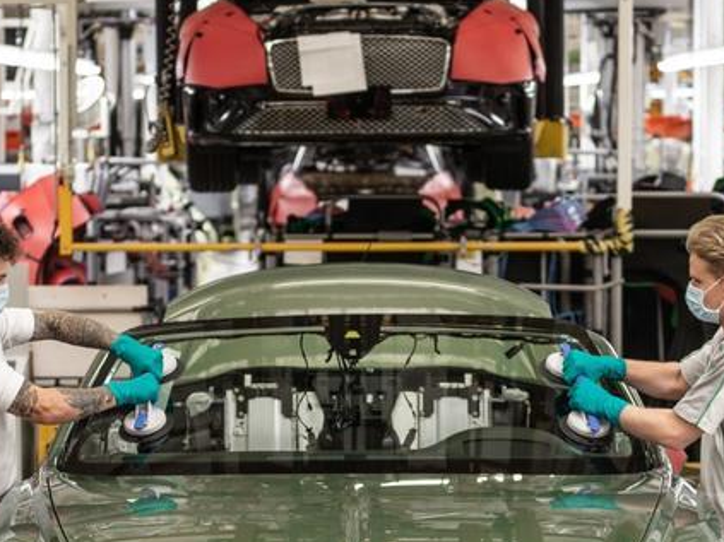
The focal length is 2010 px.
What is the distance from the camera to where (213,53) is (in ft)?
29.7

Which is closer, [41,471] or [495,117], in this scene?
[41,471]

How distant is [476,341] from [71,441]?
1.19 metres

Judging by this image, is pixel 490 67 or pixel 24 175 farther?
pixel 24 175

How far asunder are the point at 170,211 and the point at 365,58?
7.42 meters

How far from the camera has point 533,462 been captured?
5263 millimetres

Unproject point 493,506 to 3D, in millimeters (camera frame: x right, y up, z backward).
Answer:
(319, -572, -4859)

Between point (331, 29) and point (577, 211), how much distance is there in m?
5.69

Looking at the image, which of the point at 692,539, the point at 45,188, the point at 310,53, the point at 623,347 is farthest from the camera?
the point at 45,188

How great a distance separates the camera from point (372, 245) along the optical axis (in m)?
9.58

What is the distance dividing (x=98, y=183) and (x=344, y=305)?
10740 mm

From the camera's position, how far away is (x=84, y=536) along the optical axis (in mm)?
4683

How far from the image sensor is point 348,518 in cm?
472

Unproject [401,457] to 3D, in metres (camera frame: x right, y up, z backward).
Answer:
(0.10, -0.49, -5.27)

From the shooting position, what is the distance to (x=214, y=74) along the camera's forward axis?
29.7ft

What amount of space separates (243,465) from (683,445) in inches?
45.3

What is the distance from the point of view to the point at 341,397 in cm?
543

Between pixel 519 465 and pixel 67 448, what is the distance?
1.24 m

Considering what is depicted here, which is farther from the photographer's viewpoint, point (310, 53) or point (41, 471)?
point (310, 53)

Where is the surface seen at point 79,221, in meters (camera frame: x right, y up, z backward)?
(-1.97, 0.35, -14.00)

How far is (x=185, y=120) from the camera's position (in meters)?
9.35

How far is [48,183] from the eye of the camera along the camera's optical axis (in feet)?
46.0

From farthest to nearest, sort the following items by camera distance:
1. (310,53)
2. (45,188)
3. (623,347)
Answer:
1. (45,188)
2. (623,347)
3. (310,53)
